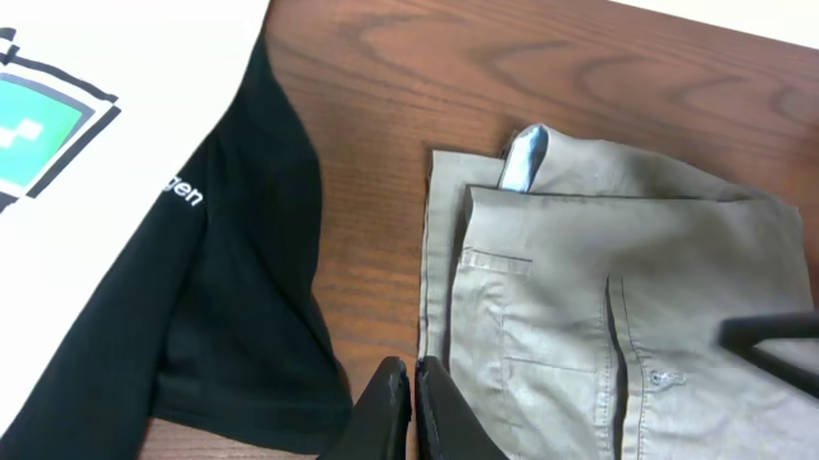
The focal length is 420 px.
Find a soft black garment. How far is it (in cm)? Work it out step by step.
Pixel: (245, 294)
Edge pixels: (127, 244), (347, 385)
Span in pixels = √((347 - 127)² + (385 - 244)²) = 261 px
Physical span ≈ 14.5 cm
Distance from the camera = focal length · physical span / span in pixels = 420 · 14.5 / 261 = 23.3 cm
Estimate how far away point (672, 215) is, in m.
0.29
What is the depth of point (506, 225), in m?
0.27
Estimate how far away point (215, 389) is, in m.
0.22
